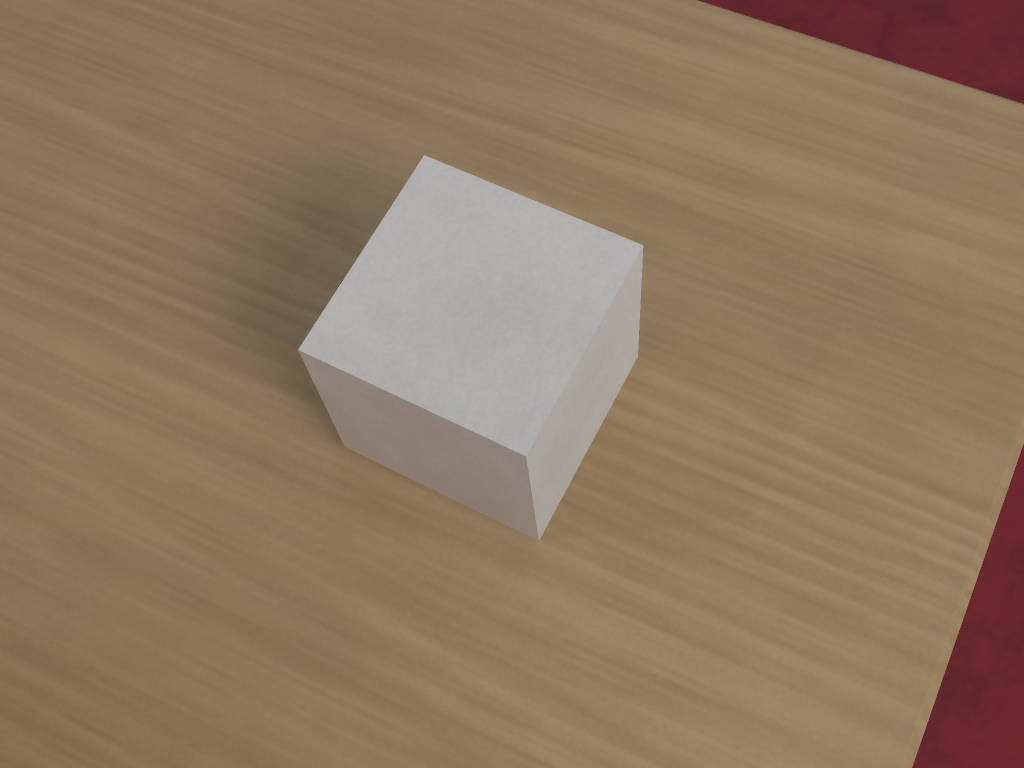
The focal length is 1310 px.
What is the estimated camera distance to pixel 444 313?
0.207 meters

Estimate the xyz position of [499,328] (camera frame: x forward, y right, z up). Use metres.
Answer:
(0.205, -0.002, 0.009)

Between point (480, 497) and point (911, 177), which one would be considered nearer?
point (480, 497)

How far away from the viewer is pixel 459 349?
204 millimetres

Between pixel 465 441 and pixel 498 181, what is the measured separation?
0.079m

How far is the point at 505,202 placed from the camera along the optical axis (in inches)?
8.46

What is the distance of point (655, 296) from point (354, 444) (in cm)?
6.4

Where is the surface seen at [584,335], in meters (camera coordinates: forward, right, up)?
(0.204, 0.011, 0.008)

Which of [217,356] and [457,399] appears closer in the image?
[457,399]

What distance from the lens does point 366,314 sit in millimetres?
208

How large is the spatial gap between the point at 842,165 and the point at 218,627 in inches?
5.87

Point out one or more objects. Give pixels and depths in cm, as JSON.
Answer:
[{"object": "block", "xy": [479, 343], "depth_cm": 20.4}]

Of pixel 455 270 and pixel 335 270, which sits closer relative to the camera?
pixel 455 270

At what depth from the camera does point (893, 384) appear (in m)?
0.241

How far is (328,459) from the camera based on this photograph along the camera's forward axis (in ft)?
0.793

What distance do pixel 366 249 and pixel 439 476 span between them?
0.042 metres

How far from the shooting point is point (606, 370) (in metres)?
0.225

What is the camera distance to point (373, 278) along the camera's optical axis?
0.210 metres
